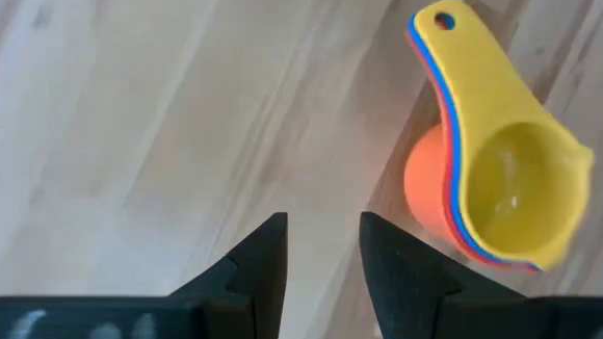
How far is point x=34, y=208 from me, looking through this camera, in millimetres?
179 millimetres or so.

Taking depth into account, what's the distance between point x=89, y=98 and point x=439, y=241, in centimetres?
roughly 23.0 centimetres

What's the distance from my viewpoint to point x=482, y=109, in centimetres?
Roughly 15.5 centimetres from the viewpoint.

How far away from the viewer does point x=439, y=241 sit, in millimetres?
It's roughly 227 millimetres from the lens.

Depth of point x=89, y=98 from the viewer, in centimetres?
Estimated at 18.0 centimetres.

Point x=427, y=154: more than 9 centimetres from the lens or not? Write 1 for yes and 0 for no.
1

